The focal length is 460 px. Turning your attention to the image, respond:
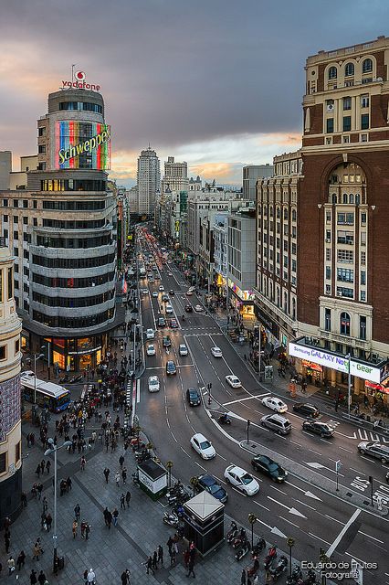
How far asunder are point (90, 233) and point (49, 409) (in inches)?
1096

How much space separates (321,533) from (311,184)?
45.4 meters

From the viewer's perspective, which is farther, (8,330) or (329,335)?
(329,335)

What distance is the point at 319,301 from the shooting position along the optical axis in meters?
64.9

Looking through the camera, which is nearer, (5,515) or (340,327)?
(5,515)

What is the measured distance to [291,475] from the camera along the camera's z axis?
143 feet

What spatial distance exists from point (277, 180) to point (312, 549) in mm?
57434

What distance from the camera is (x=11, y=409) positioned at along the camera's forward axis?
38.2 metres

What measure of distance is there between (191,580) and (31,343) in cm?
5545

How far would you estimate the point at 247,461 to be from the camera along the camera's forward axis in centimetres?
4578

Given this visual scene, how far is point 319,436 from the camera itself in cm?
5097

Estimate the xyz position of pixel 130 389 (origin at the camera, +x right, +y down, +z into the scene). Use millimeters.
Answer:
(-9040, 13656, 64875)

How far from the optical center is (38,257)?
73875 millimetres

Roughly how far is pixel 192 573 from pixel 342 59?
2398 inches

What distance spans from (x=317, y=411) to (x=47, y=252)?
45.9 m

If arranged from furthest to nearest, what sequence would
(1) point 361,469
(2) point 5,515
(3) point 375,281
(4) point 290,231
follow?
(4) point 290,231, (3) point 375,281, (1) point 361,469, (2) point 5,515

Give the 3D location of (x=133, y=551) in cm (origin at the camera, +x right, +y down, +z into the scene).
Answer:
(-443, 1888, 3369)

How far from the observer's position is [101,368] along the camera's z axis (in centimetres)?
7012

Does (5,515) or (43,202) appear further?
(43,202)

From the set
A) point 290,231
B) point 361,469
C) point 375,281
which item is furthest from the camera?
point 290,231

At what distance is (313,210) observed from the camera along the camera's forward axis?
6531 centimetres

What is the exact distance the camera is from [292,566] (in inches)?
1261

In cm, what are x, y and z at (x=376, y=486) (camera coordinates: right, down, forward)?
(1649, 1756, 4181)
